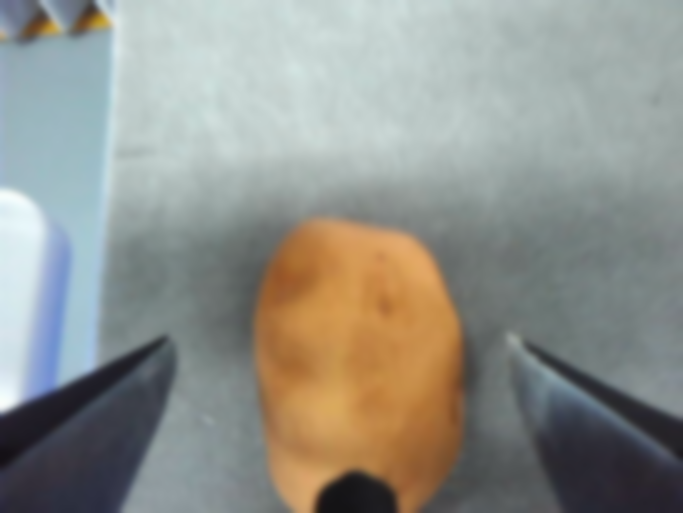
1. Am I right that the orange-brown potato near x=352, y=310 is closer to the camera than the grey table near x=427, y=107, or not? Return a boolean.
true
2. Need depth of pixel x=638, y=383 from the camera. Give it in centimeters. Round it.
17 cm
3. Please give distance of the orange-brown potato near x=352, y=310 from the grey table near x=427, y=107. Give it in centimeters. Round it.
14 cm
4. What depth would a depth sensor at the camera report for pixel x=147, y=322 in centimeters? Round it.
19 cm
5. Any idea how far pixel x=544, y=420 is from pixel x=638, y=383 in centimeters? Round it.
8 cm
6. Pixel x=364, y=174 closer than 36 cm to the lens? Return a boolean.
true
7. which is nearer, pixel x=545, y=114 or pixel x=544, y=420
pixel x=544, y=420
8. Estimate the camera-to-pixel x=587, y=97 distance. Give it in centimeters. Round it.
22 cm
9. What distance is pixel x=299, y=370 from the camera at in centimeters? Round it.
12 cm
